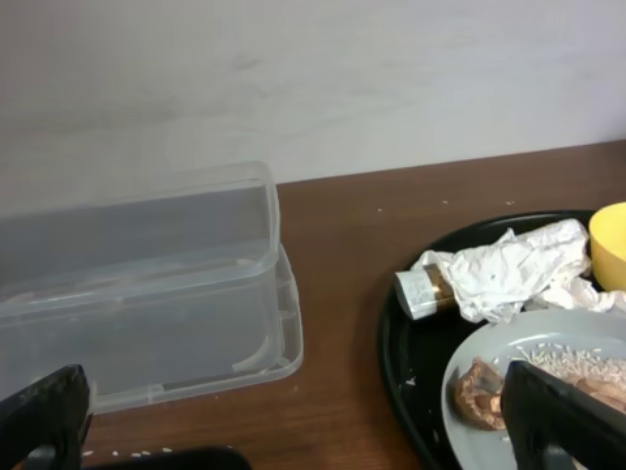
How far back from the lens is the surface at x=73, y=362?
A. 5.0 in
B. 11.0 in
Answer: B
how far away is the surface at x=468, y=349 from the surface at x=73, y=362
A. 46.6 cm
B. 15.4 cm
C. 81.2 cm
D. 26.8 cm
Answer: D
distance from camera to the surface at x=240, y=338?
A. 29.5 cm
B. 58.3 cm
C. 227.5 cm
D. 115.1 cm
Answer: A
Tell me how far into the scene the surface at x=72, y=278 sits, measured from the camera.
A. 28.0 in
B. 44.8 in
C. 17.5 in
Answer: C
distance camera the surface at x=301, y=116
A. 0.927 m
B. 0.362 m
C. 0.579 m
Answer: C
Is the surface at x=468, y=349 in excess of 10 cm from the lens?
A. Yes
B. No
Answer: A
